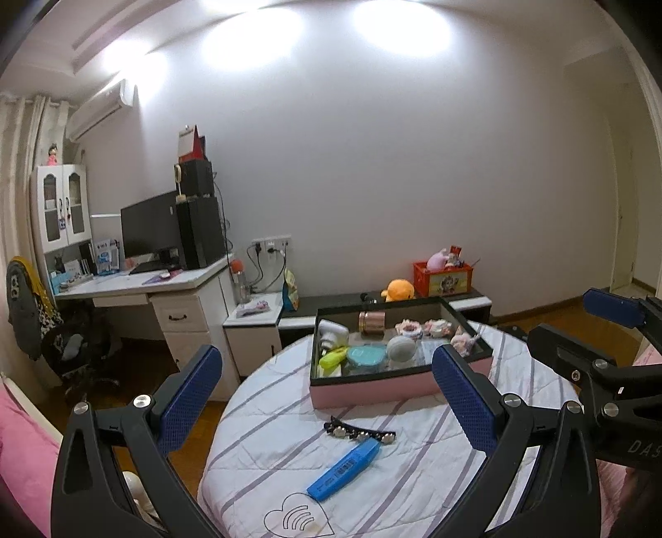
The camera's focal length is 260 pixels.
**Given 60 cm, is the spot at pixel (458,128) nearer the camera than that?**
No

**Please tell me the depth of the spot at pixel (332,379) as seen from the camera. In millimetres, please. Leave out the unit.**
319

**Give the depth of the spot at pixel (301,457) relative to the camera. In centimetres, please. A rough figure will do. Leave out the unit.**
25

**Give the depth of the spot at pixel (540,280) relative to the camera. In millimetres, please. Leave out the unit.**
1527

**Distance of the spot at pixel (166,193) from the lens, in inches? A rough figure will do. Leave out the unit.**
50

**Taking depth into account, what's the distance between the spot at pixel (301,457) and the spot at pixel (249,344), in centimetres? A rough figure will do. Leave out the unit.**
109

